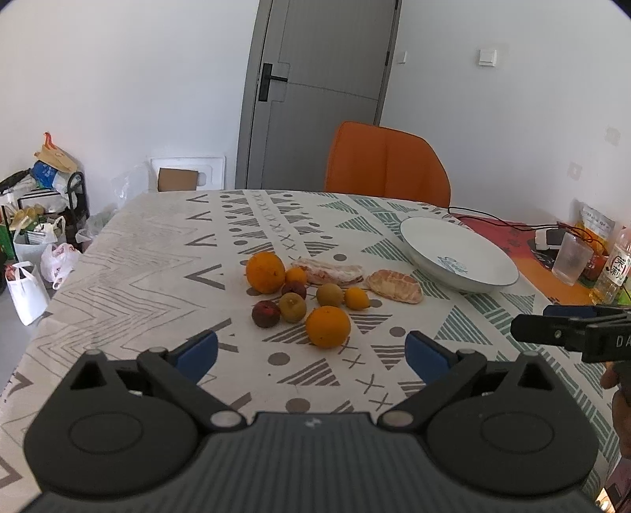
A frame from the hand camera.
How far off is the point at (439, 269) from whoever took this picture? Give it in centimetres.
34.5 centimetres.
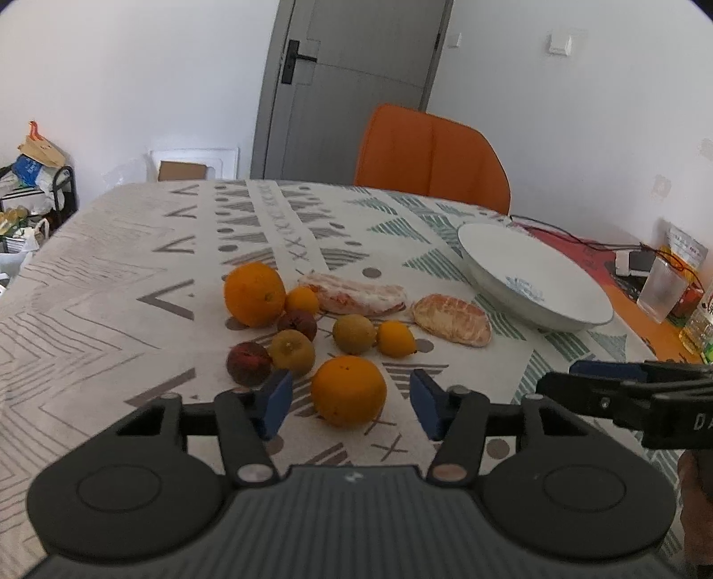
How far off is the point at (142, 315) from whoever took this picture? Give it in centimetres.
19.5 centimetres.
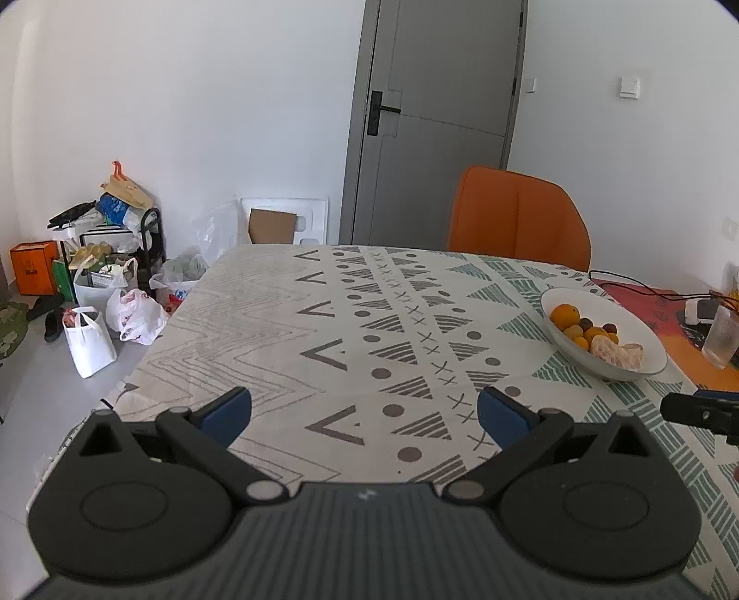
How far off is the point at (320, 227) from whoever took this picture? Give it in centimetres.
173.9 centimetres.
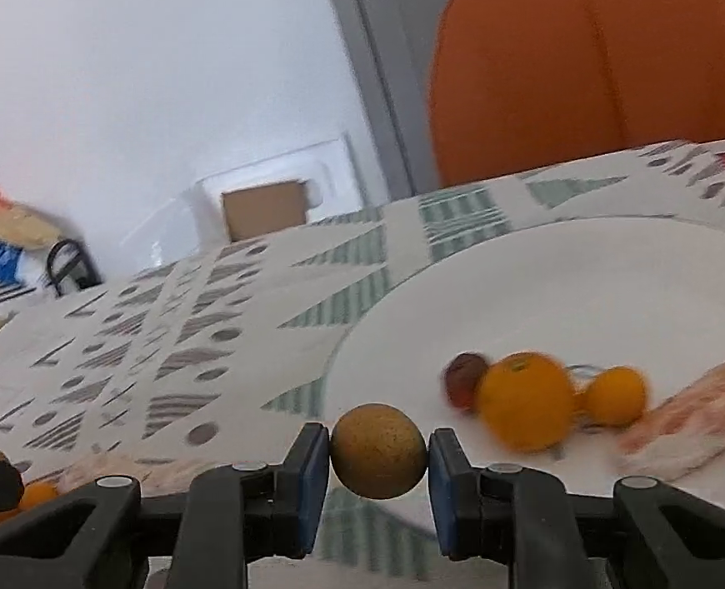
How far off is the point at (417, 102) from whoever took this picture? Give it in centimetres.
162.4 centimetres.
